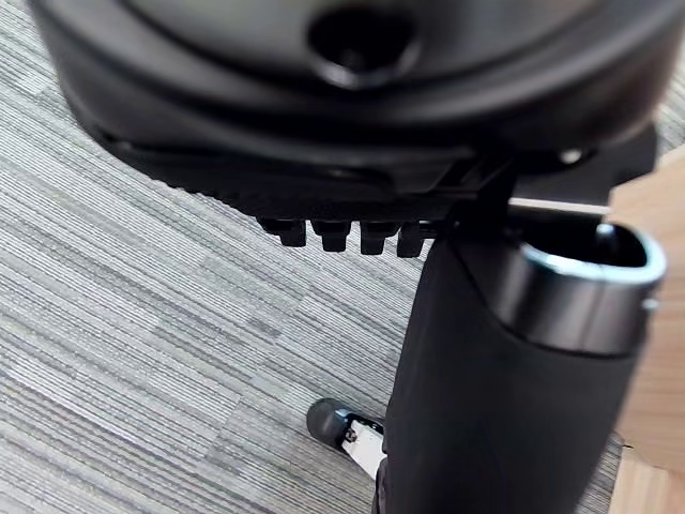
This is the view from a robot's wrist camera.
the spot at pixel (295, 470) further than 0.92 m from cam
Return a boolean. False
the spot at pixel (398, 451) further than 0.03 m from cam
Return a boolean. True
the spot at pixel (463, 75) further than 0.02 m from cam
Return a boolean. True
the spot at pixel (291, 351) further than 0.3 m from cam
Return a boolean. True
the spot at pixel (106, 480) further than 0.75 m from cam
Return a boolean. False
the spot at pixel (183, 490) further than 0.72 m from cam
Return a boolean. False
